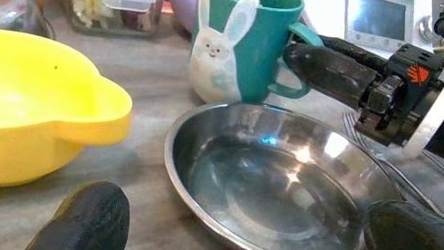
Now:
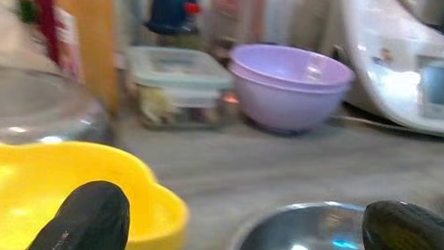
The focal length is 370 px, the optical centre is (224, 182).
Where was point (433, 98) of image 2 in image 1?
[356, 25]
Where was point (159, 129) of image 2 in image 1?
[92, 33]
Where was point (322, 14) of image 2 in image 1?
out of view
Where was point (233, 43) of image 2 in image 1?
out of view
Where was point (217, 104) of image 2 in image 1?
[152, 11]
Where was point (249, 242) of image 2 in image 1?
[187, 135]
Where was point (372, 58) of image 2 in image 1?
out of view
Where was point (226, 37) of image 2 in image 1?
out of view
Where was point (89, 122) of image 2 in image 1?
[18, 14]
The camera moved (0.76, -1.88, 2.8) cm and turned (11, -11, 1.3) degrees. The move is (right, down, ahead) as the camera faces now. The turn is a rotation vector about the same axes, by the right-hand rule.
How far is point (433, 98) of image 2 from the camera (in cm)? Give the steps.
In image 1: (356, 25)
Lens distortion: small
With the camera's turn undone = (356, 25) rotated by (-11, 11, -1.3) degrees = (428, 90)
Shift in y = 90 - 98 = -8 px, too small to triangulate
Depth ~ 47.2 cm
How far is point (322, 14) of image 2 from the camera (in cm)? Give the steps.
In image 1: out of view, so can't triangulate
Depth ~ 57.9 cm
